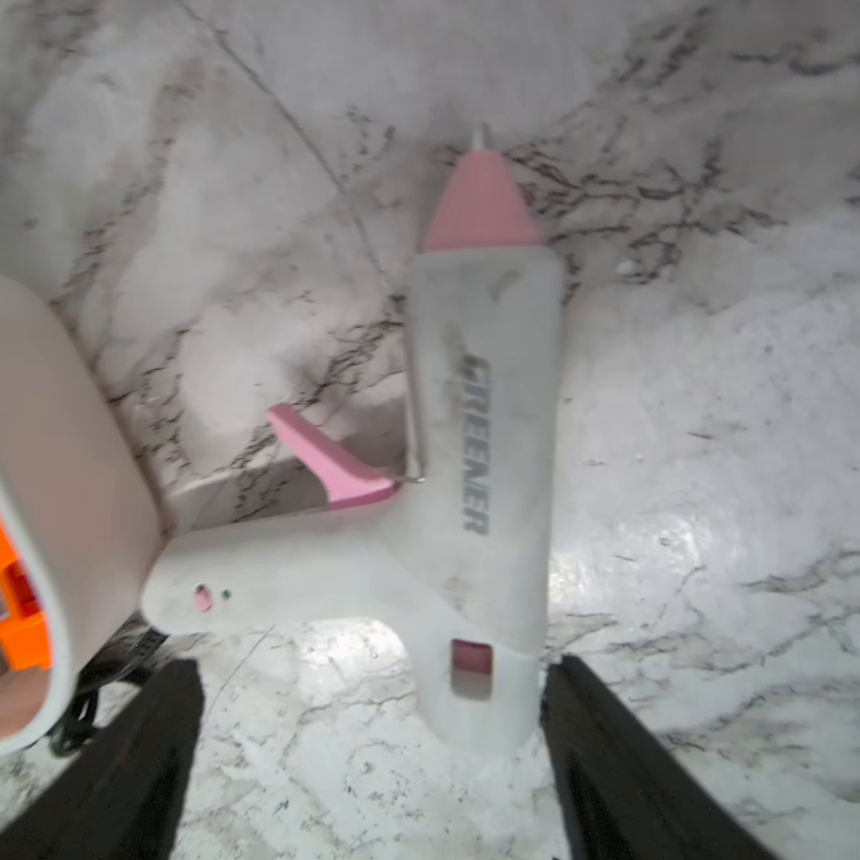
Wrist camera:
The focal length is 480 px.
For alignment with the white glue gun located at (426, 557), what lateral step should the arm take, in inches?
right 0.5in
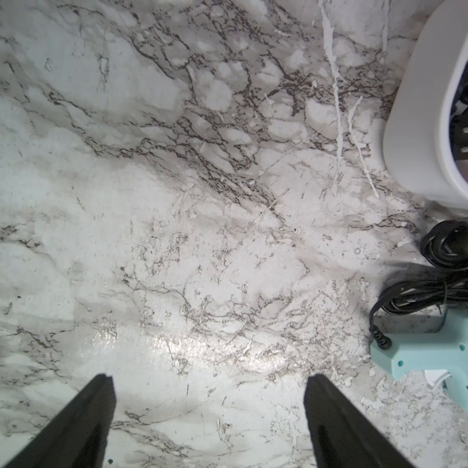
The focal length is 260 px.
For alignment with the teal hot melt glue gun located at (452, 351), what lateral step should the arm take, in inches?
right 8.2in
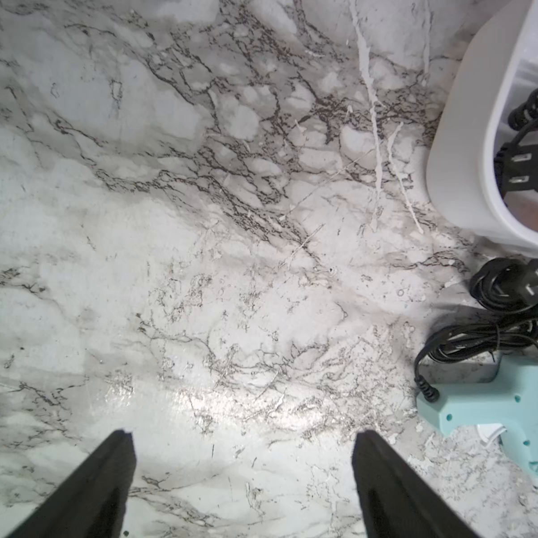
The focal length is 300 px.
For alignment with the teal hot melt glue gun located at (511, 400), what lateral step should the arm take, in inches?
right 8.2in
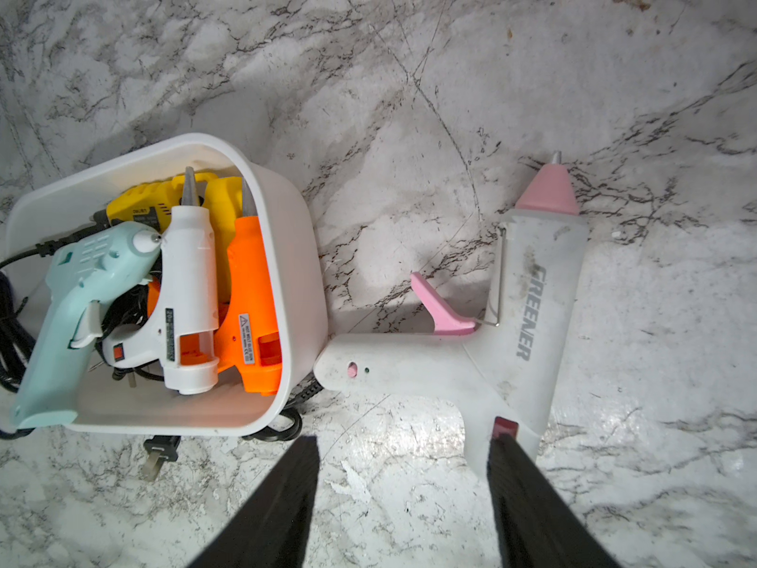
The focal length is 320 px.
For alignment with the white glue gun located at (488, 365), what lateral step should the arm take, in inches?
right 1.7in
